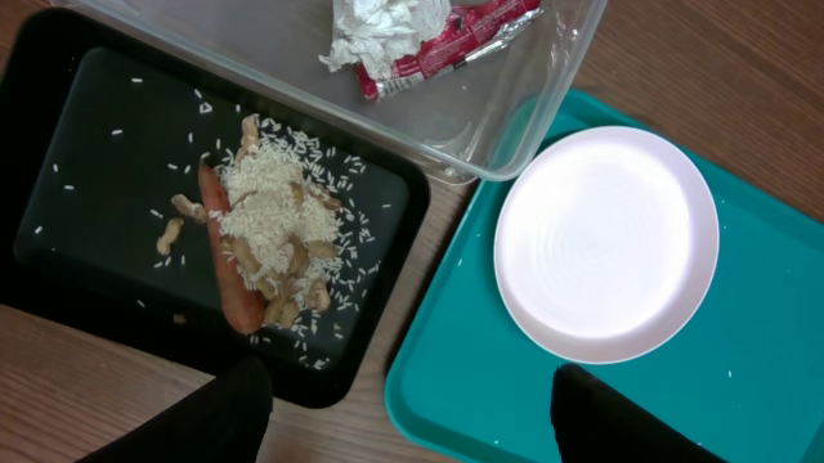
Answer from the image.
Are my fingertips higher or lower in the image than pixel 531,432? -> higher
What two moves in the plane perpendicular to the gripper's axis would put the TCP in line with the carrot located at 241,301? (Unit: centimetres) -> left 12, down 10
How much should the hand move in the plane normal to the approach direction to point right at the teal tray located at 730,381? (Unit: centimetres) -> right 29, down 21
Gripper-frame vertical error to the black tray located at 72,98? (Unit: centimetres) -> up 3
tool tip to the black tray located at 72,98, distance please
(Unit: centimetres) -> 33
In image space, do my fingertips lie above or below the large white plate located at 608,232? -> below
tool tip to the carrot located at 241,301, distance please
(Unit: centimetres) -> 23
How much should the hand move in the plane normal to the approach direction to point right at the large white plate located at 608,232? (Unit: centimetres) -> right 16, down 8
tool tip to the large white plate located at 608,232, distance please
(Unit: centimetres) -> 29
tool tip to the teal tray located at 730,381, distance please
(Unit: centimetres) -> 41
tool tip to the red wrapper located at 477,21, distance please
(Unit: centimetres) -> 27
